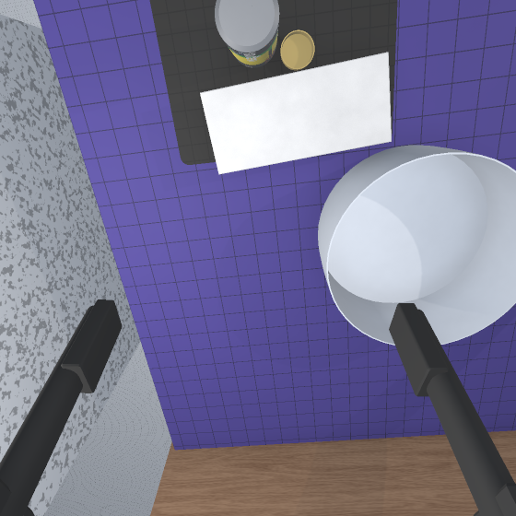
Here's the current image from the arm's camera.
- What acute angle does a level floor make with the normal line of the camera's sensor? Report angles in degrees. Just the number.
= 66
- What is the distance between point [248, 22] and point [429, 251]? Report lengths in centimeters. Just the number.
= 38
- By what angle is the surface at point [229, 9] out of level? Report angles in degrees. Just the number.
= 0
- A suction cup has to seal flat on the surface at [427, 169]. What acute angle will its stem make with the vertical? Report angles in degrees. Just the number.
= 0
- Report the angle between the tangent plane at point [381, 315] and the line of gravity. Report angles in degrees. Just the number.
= 2
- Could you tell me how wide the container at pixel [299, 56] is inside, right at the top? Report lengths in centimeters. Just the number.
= 4
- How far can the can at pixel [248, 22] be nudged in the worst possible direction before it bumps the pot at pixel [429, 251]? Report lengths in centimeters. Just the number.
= 16
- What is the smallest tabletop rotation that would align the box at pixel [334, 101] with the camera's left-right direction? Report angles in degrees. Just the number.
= 11
